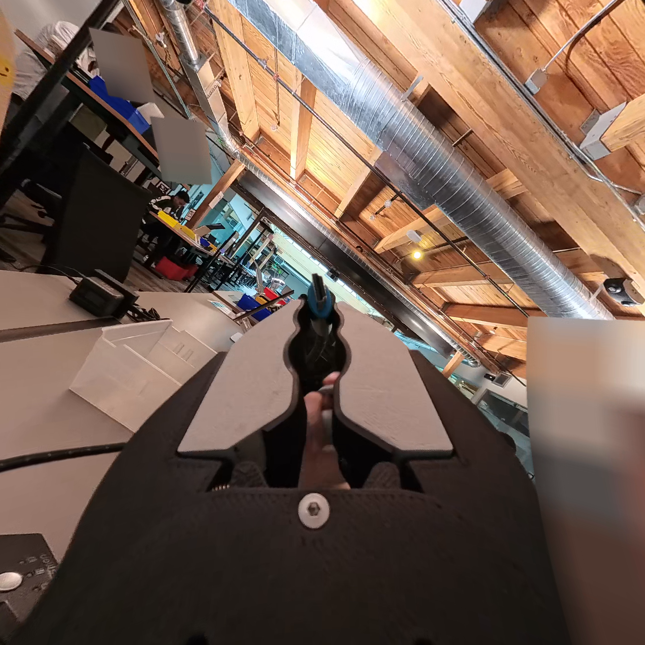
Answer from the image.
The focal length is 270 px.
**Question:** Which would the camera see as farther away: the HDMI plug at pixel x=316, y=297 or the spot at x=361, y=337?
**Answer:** The HDMI plug at pixel x=316, y=297

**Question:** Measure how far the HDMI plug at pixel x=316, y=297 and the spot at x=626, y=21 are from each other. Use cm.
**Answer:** Approximately 287.6 cm

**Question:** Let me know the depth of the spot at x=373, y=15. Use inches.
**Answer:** Approximately 73.6 in

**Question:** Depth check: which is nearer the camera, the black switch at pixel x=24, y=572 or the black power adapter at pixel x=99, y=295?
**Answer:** The black switch

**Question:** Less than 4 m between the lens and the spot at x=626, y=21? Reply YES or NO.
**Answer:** YES

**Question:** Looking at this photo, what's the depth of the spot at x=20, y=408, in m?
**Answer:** Approximately 0.312 m

